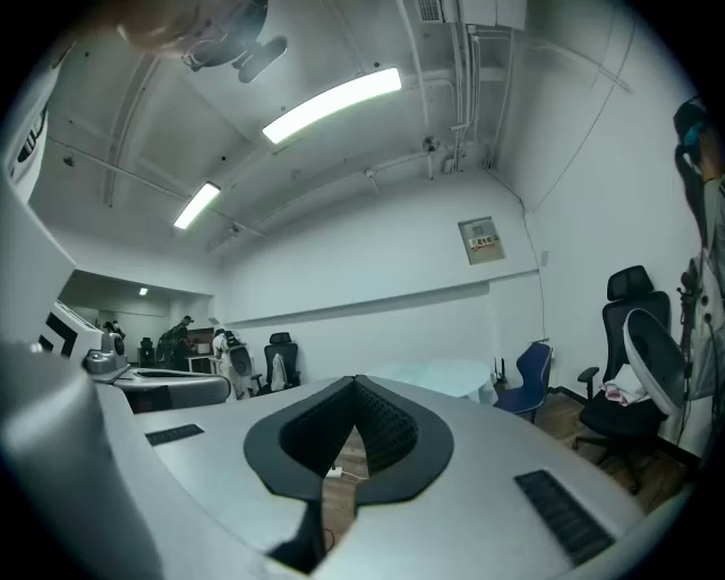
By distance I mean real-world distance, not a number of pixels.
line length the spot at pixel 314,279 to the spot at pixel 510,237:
2.61 metres.
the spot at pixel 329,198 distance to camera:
2.39 metres.
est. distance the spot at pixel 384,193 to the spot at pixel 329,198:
0.83 metres.
